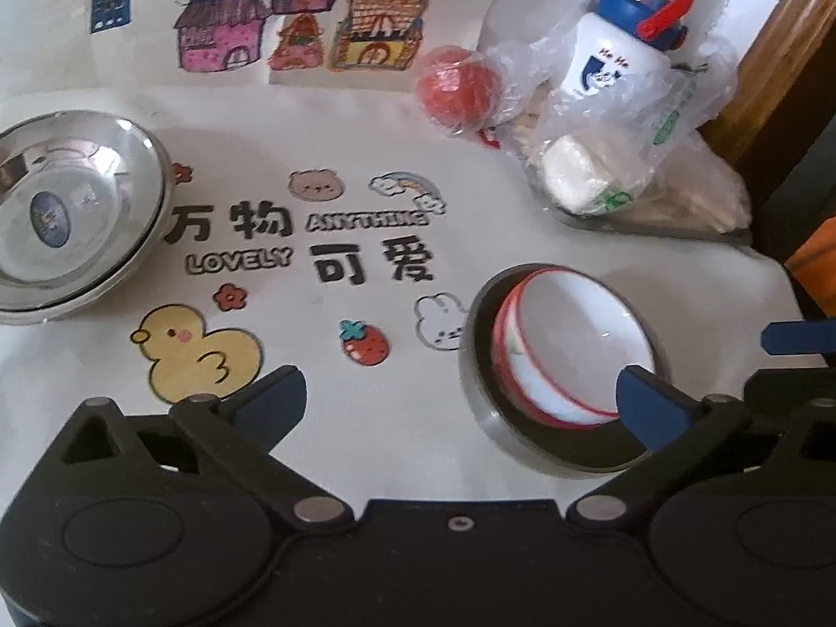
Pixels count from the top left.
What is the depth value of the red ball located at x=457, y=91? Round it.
39 centimetres
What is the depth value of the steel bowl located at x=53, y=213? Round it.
22 centimetres
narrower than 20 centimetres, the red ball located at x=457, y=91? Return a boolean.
true
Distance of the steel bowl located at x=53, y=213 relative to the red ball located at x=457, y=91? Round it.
32 centimetres
